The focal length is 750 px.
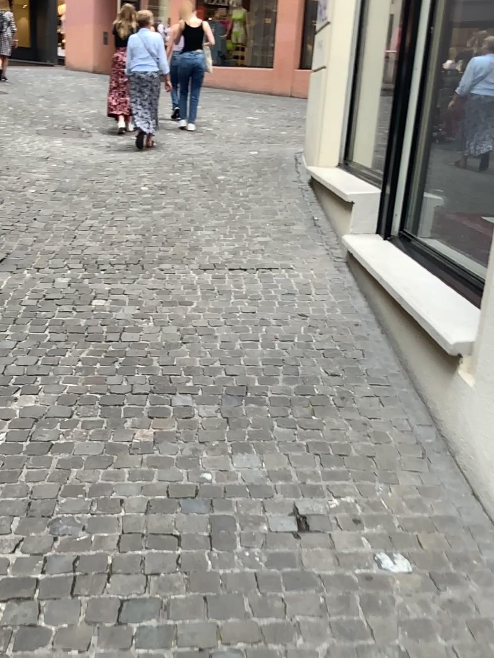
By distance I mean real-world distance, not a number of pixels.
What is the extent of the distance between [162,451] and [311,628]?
1.05 metres

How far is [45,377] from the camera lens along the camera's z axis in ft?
11.1

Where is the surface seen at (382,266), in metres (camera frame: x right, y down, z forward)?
(0.76, -0.35, 4.22)

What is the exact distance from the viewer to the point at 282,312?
13.9 ft

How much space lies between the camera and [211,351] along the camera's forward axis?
3.71 m

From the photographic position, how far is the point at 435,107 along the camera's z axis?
15.4 ft

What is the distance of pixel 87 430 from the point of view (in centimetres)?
293

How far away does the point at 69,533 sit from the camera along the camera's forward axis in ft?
7.49

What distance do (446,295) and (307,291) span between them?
1218 millimetres

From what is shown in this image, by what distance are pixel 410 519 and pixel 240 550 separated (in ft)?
1.98

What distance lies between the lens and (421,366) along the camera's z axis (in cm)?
346

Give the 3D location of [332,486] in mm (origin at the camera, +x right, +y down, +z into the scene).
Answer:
(303, 558, 2634)

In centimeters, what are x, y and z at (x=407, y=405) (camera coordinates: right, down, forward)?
(71, 34, 331)

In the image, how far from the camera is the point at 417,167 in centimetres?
479

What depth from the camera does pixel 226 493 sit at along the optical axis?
2.55 metres

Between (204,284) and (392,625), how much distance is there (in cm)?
295
